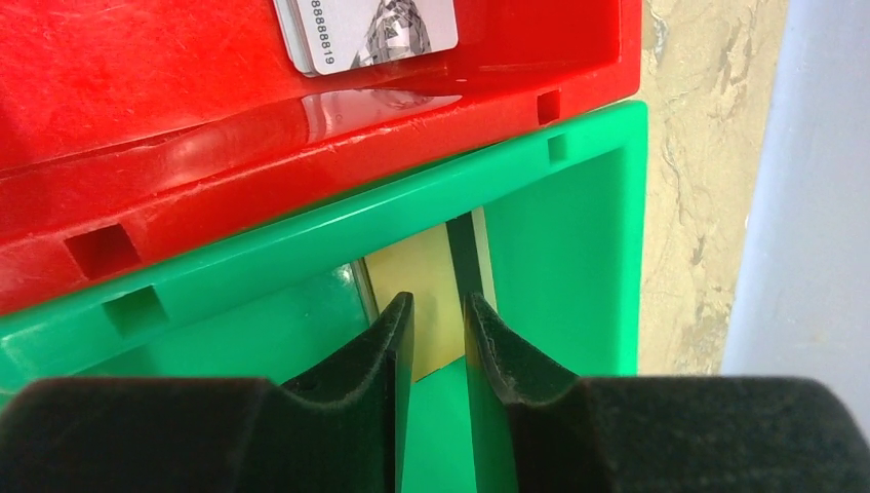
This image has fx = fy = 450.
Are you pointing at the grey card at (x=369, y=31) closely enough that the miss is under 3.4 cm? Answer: No
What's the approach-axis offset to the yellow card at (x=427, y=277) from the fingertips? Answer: 2.7 cm
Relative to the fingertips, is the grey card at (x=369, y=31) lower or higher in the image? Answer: Higher
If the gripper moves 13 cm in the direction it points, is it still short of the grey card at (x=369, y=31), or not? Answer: No
